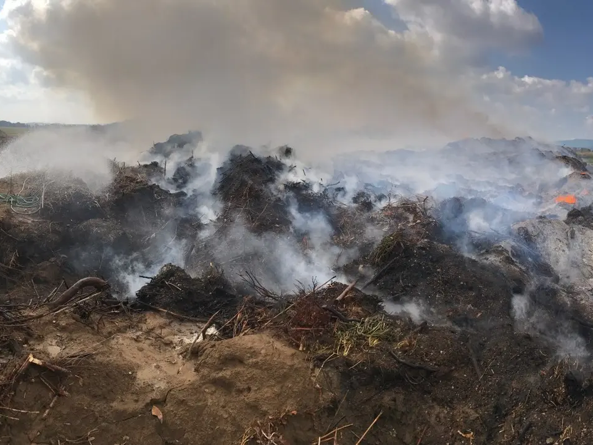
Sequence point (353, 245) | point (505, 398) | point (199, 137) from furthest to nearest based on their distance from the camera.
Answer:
point (199, 137)
point (353, 245)
point (505, 398)

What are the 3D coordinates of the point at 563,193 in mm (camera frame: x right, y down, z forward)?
(8646, -948, 15367)

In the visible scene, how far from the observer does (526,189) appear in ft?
55.4

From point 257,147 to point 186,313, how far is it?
13269 mm

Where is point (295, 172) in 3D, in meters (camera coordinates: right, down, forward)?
(-0.08, -1.70, 15.00)

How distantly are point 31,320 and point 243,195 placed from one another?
748cm

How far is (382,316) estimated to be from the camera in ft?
20.2

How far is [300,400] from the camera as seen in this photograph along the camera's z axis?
180 inches

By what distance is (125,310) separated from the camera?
588 cm

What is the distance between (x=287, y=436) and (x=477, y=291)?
14.7ft

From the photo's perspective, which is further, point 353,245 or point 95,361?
point 353,245

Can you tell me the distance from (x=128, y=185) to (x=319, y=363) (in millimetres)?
8066

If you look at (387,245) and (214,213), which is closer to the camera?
(387,245)

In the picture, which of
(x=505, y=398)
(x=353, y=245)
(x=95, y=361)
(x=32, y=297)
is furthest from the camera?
(x=353, y=245)

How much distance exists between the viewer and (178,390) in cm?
432

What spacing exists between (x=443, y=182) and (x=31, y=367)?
15.6 m

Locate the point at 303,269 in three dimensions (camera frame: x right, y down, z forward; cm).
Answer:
(13, 95, 895)

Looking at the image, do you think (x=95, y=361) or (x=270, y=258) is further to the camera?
(x=270, y=258)

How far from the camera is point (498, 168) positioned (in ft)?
65.0

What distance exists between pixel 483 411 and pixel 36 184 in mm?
10474

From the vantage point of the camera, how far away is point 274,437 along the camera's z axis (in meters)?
4.25

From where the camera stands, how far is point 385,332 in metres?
5.74

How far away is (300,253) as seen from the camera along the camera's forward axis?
31.1 feet
